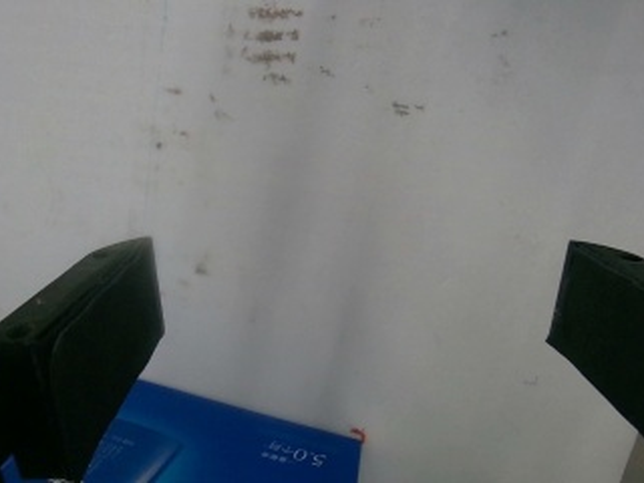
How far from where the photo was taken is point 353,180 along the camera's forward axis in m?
0.237

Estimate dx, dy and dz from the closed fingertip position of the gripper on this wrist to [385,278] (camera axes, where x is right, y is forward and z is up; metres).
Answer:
(0.028, 0.129, -0.013)

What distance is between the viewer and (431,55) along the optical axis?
0.729 feet

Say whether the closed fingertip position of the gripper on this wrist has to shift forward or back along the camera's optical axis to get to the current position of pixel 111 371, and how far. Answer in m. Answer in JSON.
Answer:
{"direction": "back", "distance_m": 0.037}

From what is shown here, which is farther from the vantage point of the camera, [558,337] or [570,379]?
[570,379]

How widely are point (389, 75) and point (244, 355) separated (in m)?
0.178

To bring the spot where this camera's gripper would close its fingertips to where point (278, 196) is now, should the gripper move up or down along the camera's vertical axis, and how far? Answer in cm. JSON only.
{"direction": "up", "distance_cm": 3.3}

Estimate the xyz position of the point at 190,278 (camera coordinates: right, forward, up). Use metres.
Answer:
(-0.079, 0.259, -0.022)

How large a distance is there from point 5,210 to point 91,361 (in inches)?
10.29

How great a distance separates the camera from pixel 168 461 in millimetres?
218

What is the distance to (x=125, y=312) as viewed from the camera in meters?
0.080

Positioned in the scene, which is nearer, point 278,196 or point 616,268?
point 616,268

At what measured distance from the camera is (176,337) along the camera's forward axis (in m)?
0.266

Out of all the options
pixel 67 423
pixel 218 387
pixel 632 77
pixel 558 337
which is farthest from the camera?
pixel 218 387

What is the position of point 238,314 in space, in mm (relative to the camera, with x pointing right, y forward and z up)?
(-50, 258, -44)

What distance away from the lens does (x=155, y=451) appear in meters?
0.224

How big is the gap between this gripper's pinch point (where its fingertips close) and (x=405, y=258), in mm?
132

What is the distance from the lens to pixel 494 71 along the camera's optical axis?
0.720ft

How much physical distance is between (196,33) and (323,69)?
2.88 inches

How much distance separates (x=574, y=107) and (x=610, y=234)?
67 millimetres

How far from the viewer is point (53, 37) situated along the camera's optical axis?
24.8 cm

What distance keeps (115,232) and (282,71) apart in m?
0.138

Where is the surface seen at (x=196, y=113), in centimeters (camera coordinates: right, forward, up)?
(-7.1, 24.3, 7.2)

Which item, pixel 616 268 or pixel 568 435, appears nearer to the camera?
pixel 616 268

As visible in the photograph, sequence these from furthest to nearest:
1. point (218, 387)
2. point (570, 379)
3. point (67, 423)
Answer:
point (218, 387) > point (570, 379) > point (67, 423)

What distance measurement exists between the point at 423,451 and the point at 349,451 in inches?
1.79

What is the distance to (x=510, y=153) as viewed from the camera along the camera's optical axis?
0.737 ft
